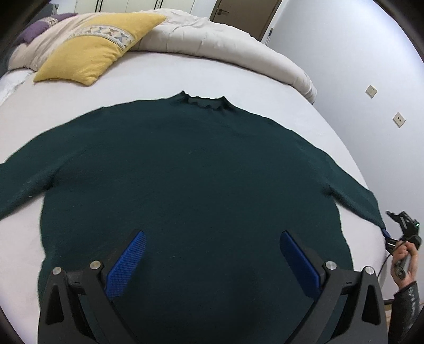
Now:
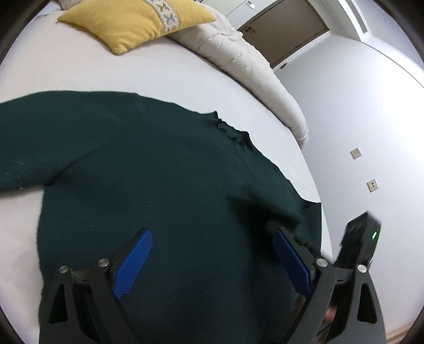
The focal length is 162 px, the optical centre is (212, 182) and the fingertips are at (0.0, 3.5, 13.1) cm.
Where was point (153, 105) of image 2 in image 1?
[118, 108]
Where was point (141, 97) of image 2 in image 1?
[107, 107]
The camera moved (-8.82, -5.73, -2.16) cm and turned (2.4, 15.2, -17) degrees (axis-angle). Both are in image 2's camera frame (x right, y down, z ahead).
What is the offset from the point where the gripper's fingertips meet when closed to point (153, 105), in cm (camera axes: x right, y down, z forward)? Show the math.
In image 1: (118, 108)
Lens distortion: too large to triangulate
Estimated depth ≈ 21.7 cm
Right of the camera ≈ -9.0 cm
Down from the camera ≈ -11.8 cm
From the fingertips = (right, down, depth) - fingertips = (-9.0, -11.8, 21.7) - (0.0, 3.5, 13.1) = (-9.0, -15.3, 8.6) cm
Is that point where the fingertips would close? no
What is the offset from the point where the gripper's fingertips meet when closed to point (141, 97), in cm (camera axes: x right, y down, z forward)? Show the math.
In image 1: (107, 107)
Lens distortion: too large to triangulate
Estimated depth ≈ 20.6 cm
Right of the camera ≈ -10.8 cm
Down from the camera ≈ -13.0 cm
From the fingertips = (right, down, depth) - fingertips = (-10.8, -13.0, 20.6) - (0.0, 3.5, 13.1) = (-10.8, -16.5, 7.5) cm
Is that point where the fingertips would close? no
